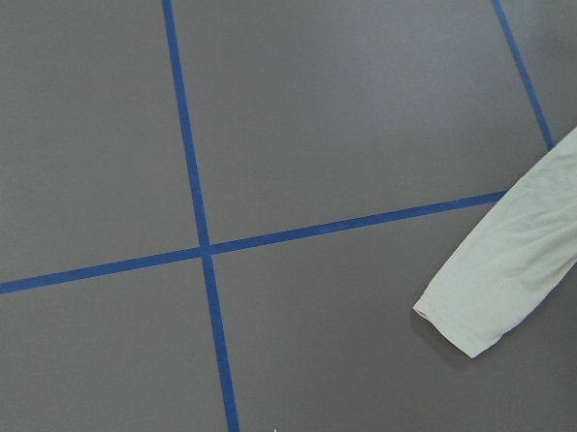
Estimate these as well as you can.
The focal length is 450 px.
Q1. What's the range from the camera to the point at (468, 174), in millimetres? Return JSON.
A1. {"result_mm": 491}

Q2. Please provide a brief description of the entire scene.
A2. The image shows a flat, dark grey surface crossed by straight blue lines that form a grid. A pale, whitish piece of what appears to be fabric extends in from the right edge, and most of the remaining surface is empty.

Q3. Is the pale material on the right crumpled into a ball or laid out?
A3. Laid out, with slight wrinkles

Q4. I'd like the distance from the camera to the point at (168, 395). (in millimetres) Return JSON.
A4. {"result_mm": 398}

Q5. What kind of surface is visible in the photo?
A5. A flat grey surface with blue grid lines

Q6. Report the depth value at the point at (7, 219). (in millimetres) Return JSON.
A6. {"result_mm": 426}

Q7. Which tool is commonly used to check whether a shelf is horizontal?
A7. A spirit level

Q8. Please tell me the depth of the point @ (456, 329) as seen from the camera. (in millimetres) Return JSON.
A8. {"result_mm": 435}

